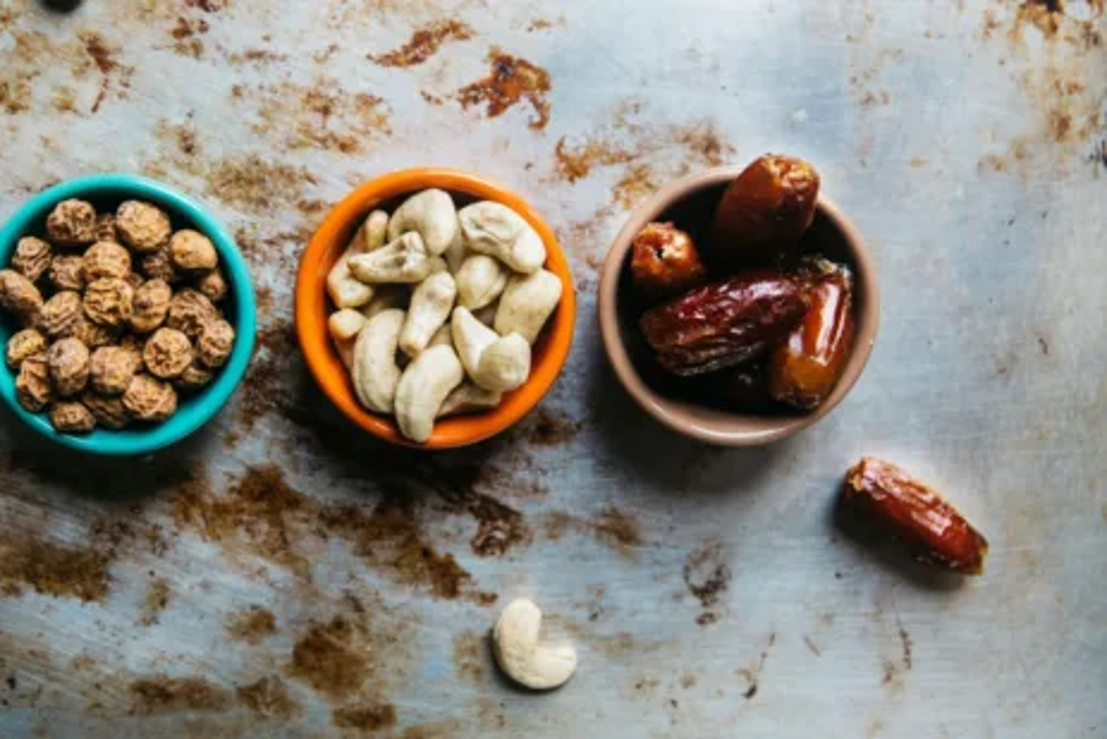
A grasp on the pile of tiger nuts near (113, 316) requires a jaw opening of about 66 millimeters.
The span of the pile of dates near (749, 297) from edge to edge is 64 millimeters.
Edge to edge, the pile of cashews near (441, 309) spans 64 millimeters.
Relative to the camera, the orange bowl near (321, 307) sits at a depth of 511 millimeters.
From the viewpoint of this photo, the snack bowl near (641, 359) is 518 millimeters away.
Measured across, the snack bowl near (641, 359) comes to 74 millimeters.
